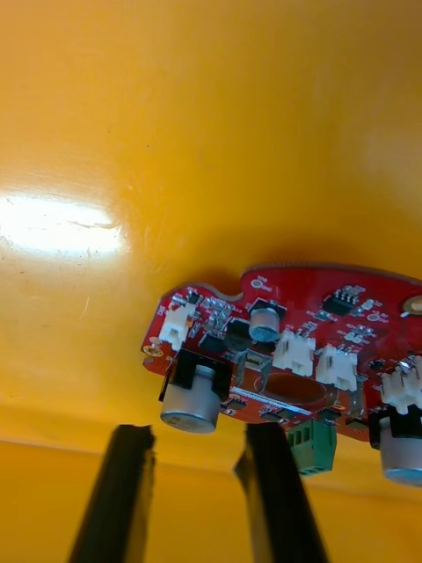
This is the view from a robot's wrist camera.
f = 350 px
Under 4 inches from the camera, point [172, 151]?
Yes.
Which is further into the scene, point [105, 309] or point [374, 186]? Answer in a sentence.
The more distant is point [105, 309].
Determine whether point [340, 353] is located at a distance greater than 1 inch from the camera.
Yes.
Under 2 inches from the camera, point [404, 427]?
No.
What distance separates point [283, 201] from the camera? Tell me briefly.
Somewhere near 2.8 inches.
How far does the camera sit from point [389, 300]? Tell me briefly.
Roughly 2.7 inches.
